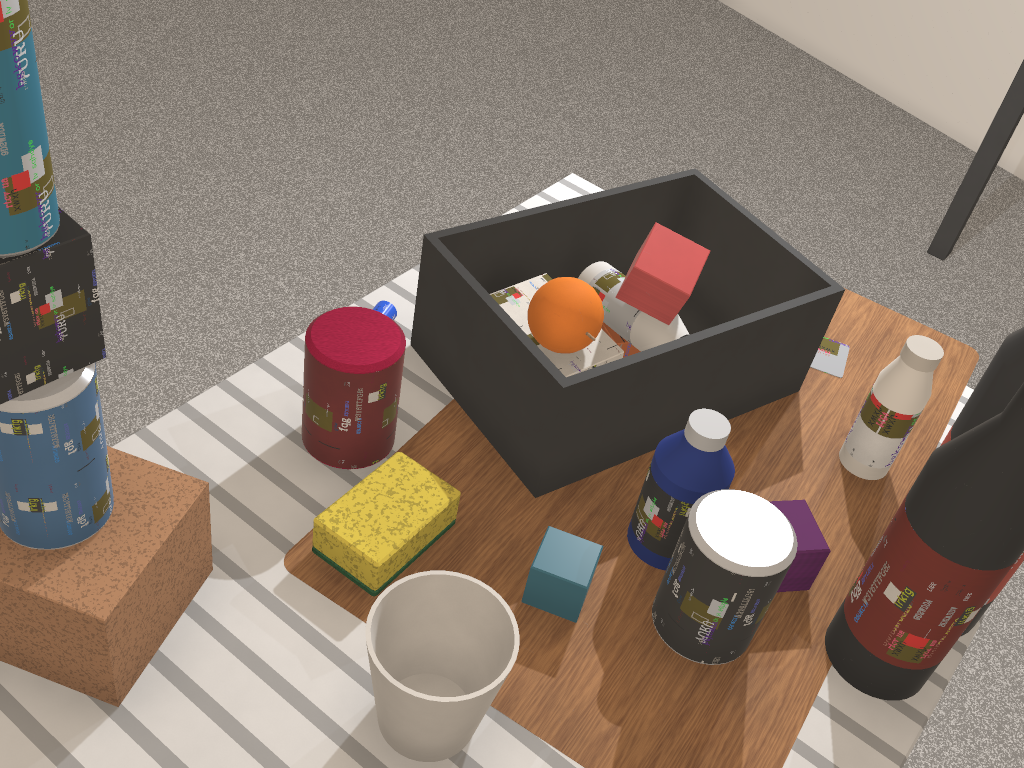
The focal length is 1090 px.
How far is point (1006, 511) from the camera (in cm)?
64.5
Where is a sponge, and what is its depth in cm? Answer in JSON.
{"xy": [385, 522], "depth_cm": 77.4}
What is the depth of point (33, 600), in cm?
62.9
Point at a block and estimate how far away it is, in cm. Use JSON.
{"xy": [663, 274], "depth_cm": 88.5}
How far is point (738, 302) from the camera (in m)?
1.032
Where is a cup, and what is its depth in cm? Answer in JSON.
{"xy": [438, 658], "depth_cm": 71.9}
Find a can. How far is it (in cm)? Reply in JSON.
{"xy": [723, 575], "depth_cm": 70.5}
